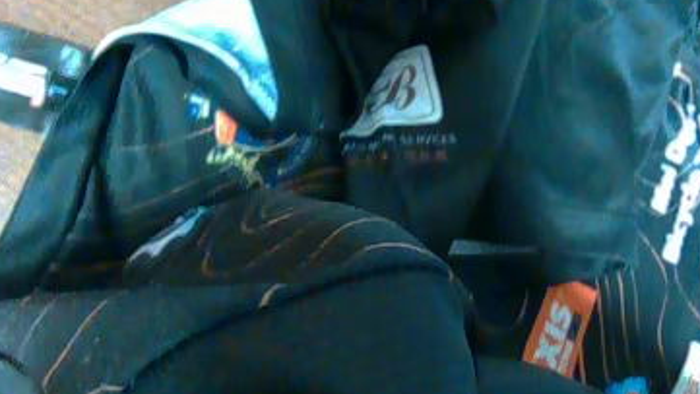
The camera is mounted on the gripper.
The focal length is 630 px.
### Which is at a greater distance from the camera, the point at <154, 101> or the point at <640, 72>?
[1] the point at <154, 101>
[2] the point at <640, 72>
2

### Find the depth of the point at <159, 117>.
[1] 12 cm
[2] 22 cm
2

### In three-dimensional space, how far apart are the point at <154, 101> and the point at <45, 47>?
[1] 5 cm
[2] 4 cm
2

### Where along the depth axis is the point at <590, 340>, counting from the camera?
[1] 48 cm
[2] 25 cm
2

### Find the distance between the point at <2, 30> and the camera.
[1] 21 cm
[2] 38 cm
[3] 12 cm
1

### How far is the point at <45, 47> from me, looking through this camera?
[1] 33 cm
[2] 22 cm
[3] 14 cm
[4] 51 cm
2

